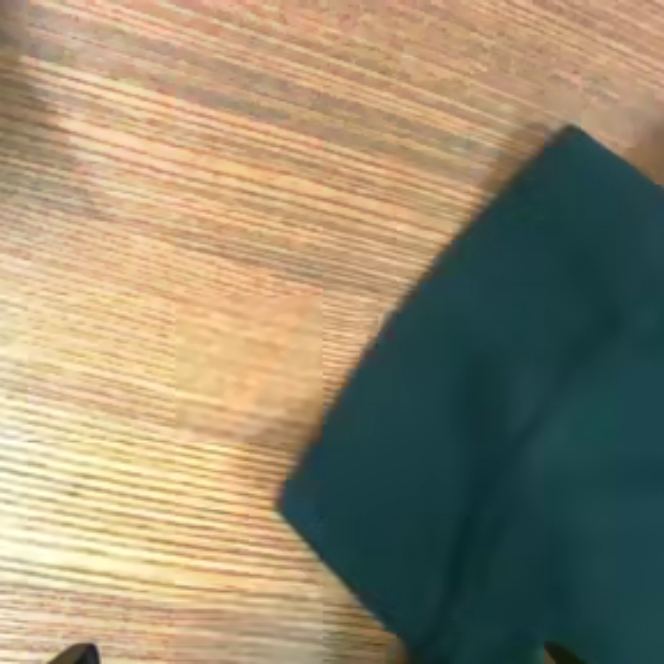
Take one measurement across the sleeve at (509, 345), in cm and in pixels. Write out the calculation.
Actual size ≈ 17.4 cm
Edges: (348, 581), (631, 168)
Size in the image = √((631 - 348)² + (581 - 168)²) = 501 px
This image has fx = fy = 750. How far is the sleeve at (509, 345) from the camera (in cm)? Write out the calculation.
Distance from the camera = focal length · actual size / size in the image = 750 · 17.4 / 501 = 26.0 cm
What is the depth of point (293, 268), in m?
0.226
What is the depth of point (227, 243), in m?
0.219
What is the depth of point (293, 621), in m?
0.231
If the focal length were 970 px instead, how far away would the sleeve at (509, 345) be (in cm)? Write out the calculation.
Distance from the camera = focal length · actual size / size in the image = 970 · 17.4 / 501 = 33.7 cm
